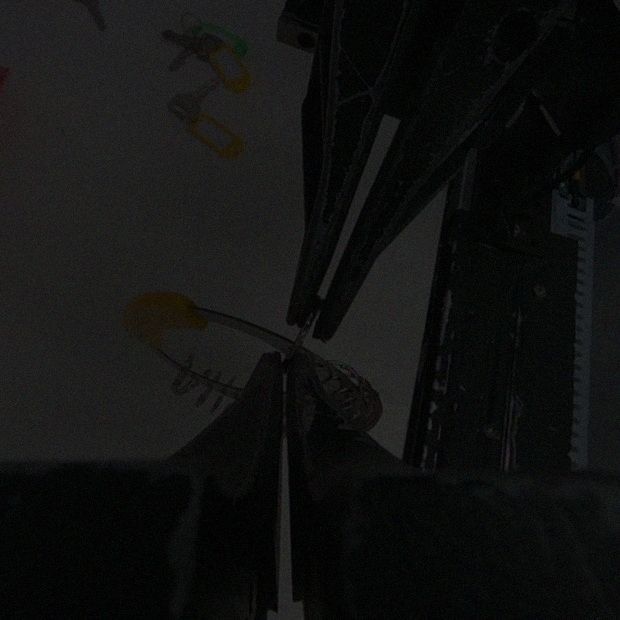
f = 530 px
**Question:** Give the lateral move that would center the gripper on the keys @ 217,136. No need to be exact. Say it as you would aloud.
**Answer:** two inches to the left

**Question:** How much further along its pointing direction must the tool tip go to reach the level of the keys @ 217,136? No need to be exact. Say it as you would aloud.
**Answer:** eleven inches

